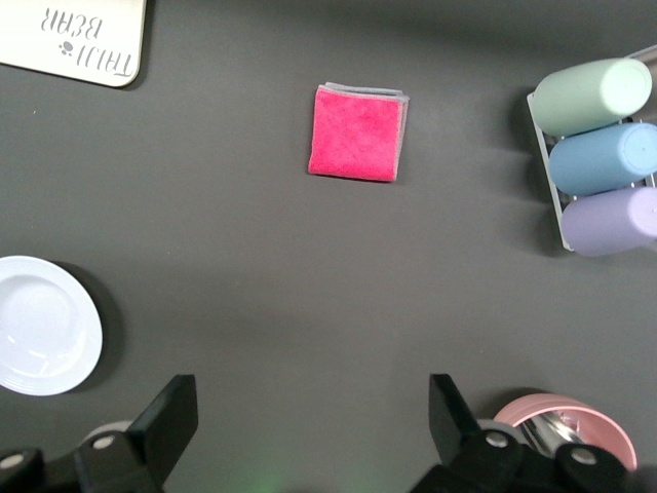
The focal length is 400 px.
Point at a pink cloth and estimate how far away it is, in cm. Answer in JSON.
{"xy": [359, 125], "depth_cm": 53.2}
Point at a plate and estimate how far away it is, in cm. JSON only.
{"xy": [51, 333], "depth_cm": 61.9}
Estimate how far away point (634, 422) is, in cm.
60.3
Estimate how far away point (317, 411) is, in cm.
62.6
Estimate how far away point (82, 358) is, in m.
0.61
